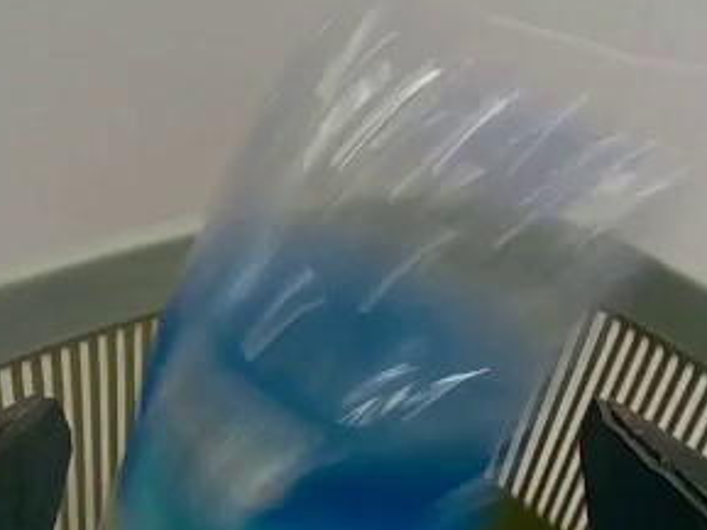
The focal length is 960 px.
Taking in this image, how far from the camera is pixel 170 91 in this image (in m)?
0.435

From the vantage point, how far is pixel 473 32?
1.393 ft

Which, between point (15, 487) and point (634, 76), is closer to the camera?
point (15, 487)

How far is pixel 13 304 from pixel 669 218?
1.117 ft

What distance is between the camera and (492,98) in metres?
0.440

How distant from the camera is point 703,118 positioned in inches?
17.61

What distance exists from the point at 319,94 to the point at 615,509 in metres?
0.327

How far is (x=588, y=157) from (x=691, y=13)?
7.7cm

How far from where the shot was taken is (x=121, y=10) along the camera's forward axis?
416 millimetres

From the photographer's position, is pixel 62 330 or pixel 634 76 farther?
pixel 634 76

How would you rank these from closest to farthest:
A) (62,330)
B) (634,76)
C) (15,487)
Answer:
(15,487)
(62,330)
(634,76)

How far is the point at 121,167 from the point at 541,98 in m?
0.197

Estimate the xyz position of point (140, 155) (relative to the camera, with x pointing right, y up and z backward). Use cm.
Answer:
(-9.9, 5.1, -45.0)

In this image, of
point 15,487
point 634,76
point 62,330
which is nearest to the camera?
point 15,487

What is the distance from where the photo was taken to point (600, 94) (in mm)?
440

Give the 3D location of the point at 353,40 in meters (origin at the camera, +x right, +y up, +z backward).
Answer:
(0.000, 0.098, -0.425)

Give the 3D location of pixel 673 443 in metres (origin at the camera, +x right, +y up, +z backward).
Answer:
(0.042, -0.023, -0.123)

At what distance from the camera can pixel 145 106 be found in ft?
1.439

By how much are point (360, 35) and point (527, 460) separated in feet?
0.674

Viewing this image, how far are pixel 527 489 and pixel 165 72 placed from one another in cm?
24.2

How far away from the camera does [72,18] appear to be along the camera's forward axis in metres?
0.417

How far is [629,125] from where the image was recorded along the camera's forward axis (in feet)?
1.469
